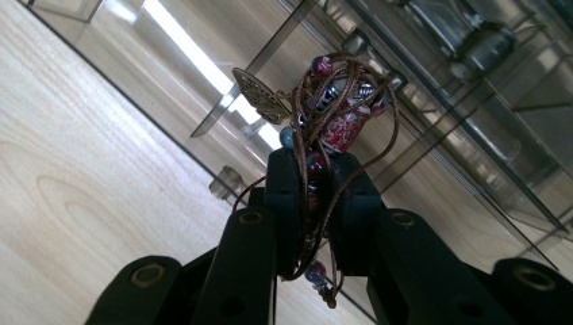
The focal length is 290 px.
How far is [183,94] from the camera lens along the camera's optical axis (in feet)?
0.527

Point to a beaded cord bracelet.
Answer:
(331, 115)

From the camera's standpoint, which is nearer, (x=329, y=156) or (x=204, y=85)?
(x=329, y=156)

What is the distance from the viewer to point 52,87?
16.2cm

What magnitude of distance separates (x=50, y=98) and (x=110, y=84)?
0.116 ft

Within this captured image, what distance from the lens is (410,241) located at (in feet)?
0.212

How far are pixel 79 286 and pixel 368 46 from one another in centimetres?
21.8

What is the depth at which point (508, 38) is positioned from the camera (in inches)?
2.62

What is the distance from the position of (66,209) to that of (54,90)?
68 mm

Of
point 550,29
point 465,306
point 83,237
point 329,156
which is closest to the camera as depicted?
point 465,306

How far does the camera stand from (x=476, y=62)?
6.8cm

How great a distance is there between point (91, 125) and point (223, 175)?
8.0 cm

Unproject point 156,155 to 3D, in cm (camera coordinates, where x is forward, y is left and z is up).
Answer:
(16.6, 7.3, 0.4)

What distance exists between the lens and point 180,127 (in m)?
0.163

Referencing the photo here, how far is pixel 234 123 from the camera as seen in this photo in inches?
6.38

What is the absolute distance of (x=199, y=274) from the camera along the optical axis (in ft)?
0.218

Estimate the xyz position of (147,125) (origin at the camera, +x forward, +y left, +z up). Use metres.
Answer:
(0.163, 0.077, 0.021)

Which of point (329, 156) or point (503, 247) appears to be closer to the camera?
point (329, 156)
